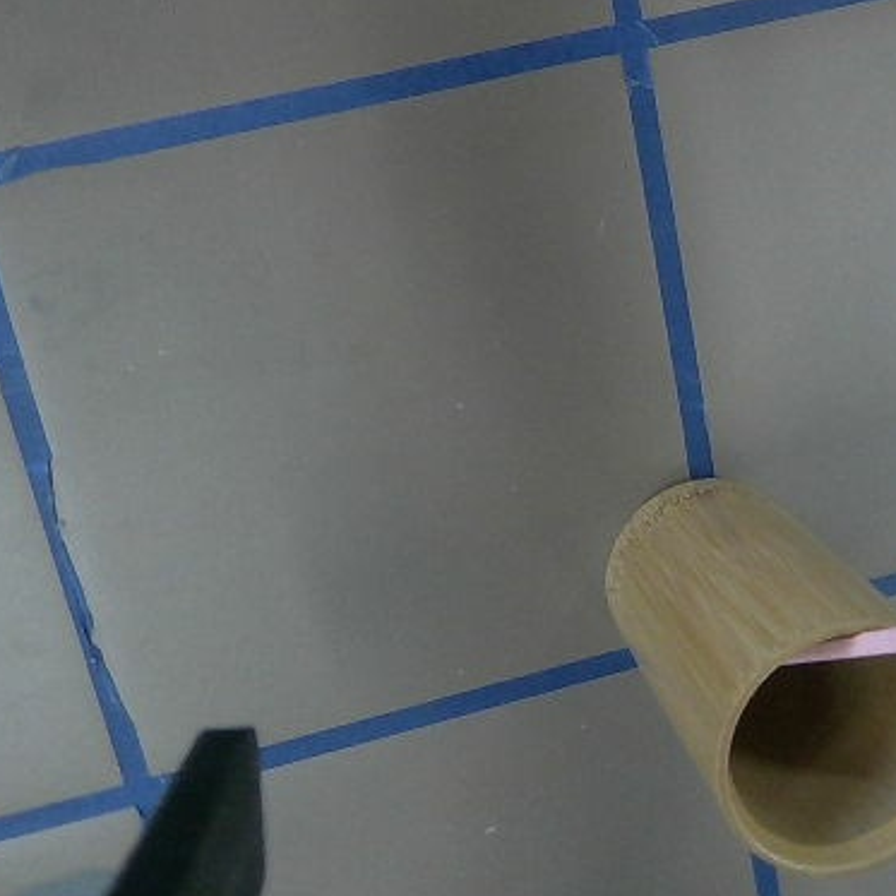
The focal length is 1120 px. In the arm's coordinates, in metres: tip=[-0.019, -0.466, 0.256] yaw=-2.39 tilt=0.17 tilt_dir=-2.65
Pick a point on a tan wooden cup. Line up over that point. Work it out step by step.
Tan wooden cup: at (817, 755)
Spot straight below the gripper: (429, 392)
Offset right in the image ≈ 0.122 m
Offset up in the image ≈ -0.118 m
Image right, in the arm's axes = (cos(yaw), sin(yaw)) = (cos(-2.39), sin(-2.39)) = (-0.731, -0.683)
Image up, in the arm's axes = (-sin(yaw), cos(yaw)) = (0.683, -0.731)
Move = offset right × image right + offset up × image up = 0.122 × (-0.731, -0.683) + (-0.118) × (0.683, -0.731) = (-0.170, 0.003) m
Target = tip + move = (-0.019, -0.466) + (-0.170, 0.003) = (-0.189, -0.463) m
Length of the move = √((-0.170)² + 0.003²) = 0.170 m
Lined up before moving (within 0.02 m)? 0.170 ≥ 0.02, so no
